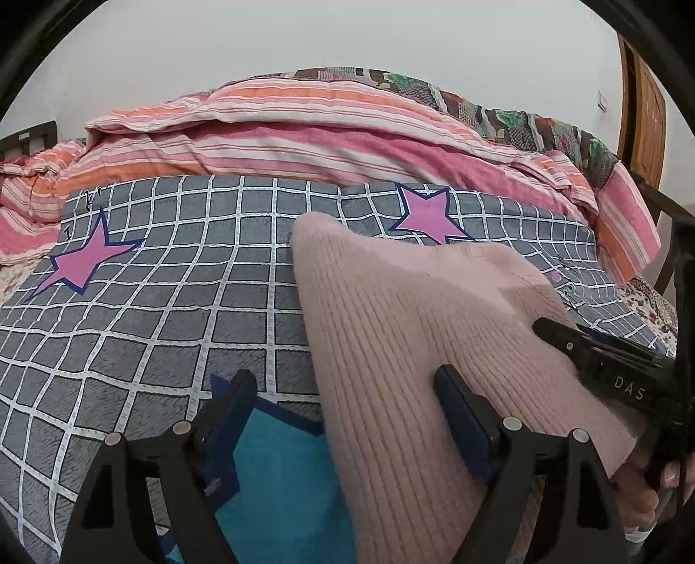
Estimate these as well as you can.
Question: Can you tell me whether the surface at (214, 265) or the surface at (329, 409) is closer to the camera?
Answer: surface at (329, 409)

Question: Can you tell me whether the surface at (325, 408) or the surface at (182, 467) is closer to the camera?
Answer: surface at (182, 467)

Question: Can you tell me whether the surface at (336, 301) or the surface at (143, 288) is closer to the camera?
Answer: surface at (336, 301)

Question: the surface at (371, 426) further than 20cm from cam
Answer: No.

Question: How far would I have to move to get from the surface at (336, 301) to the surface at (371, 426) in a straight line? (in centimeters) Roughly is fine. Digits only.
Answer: 7

